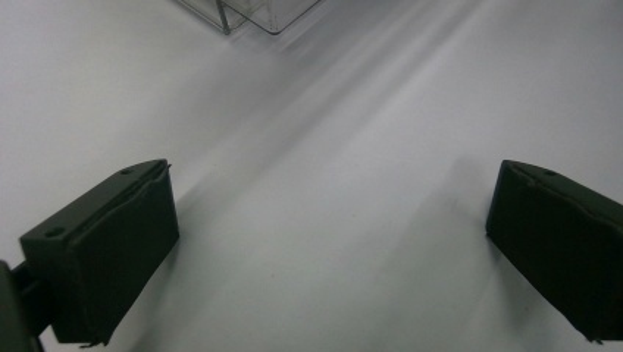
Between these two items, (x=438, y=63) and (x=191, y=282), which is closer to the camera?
(x=191, y=282)

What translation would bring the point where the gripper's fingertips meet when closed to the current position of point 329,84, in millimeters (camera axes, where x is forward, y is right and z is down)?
(10, 2, -29)

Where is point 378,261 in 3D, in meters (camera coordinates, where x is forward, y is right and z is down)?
(0.093, 0.019, 0.025)

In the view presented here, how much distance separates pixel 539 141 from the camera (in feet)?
0.358

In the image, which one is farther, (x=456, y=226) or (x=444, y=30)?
(x=444, y=30)

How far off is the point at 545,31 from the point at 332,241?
0.124m

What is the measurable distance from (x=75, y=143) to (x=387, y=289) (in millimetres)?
112

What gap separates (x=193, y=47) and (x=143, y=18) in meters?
0.028

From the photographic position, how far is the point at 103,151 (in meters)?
0.106

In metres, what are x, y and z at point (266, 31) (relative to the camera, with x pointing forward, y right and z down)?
(0.127, -0.018, -0.058)

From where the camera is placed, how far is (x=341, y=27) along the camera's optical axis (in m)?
0.129

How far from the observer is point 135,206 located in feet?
0.220

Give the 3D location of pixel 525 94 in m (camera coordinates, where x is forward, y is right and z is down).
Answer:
(0.117, 0.079, -0.030)

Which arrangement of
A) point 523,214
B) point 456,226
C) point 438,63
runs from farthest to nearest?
point 438,63 > point 456,226 > point 523,214

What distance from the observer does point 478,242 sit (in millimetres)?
96

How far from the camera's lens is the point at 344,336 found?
0.281ft

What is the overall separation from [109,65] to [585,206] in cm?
15.1

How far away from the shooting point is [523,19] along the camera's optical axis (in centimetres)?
13.1

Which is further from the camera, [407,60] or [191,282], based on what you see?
[407,60]

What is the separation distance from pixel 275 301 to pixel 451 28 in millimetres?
123

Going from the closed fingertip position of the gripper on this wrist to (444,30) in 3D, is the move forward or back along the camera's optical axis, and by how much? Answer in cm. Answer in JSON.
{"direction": "forward", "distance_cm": 2.1}

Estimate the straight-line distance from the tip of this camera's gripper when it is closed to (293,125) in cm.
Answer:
1.7

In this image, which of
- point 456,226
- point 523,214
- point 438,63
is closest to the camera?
point 523,214

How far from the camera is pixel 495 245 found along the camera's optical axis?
95 millimetres

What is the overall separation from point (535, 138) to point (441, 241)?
5.2 centimetres

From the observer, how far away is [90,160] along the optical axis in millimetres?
105

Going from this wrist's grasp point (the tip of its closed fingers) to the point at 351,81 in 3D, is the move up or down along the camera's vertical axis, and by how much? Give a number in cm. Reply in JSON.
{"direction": "up", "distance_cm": 3.1}
